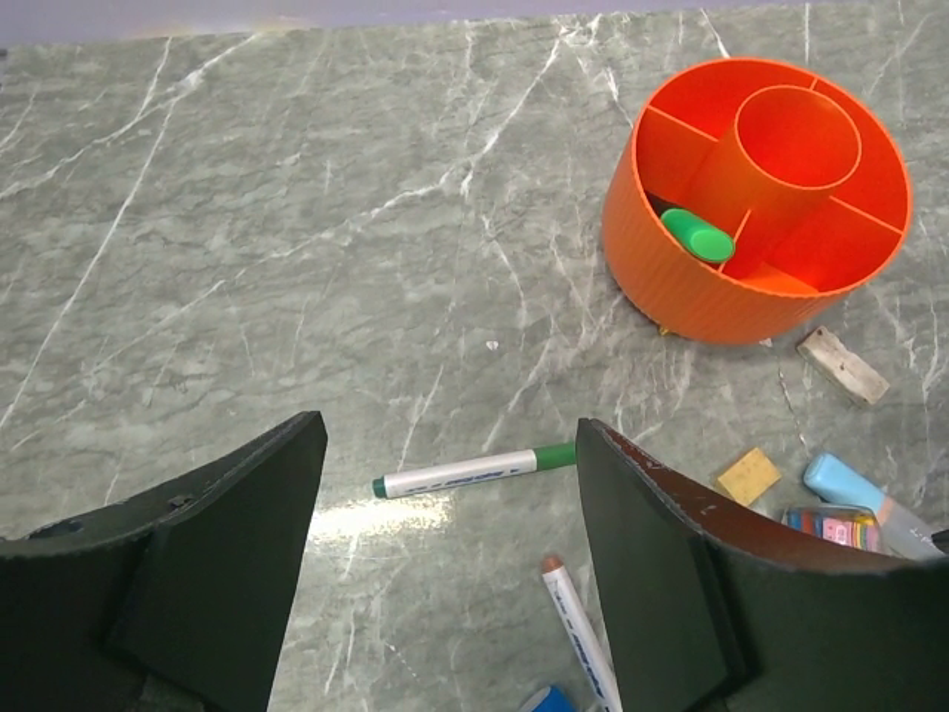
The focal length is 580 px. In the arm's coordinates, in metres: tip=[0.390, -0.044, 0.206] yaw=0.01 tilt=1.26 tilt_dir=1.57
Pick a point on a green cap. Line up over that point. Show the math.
Green cap: at (697, 236)
Where the gripper would land: (445, 516)
Gap right in the image ~ 0.114 m
Gap up in the image ~ 0.119 m
Image right, in the arm's axes = (cos(yaw), sin(yaw)) = (cos(0.01), sin(0.01)) = (1.000, 0.010)
Image up, in the arm's axes = (-sin(yaw), cos(yaw)) = (-0.010, 1.000)
Move = gap right * image right + gap up * image up = 0.114 * (1.000, 0.010) + 0.119 * (-0.010, 1.000) = (0.113, 0.120) m
New position = tip + move = (0.390, -0.044) + (0.113, 0.120) = (0.503, 0.076) m
Length of the move = sqrt(0.113**2 + 0.120**2) = 0.165 m
Lined up before moving (within 0.02 m)? 0.165 >= 0.02, so no
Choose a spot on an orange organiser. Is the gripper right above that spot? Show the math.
Orange organiser: at (743, 156)
Where the gripper would land: (445, 516)
Gap right in the image ~ 0.136 m
Gap up in the image ~ 0.155 m
Image right, in the arm's axes = (cos(yaw), sin(yaw)) = (cos(0.01), sin(0.01)) = (1.000, 0.010)
Image up, in the arm's axes = (-sin(yaw), cos(yaw)) = (-0.010, 1.000)
Move = gap right * image right + gap up * image up = 0.136 * (1.000, 0.010) + 0.155 * (-0.010, 1.000) = (0.134, 0.156) m
New position = tip + move = (0.390, -0.044) + (0.134, 0.156) = (0.524, 0.112) m
Length of the move = sqrt(0.134**2 + 0.156**2) = 0.206 m
Lined up (within 0.02 m)? 0.206 >= 0.02, so no
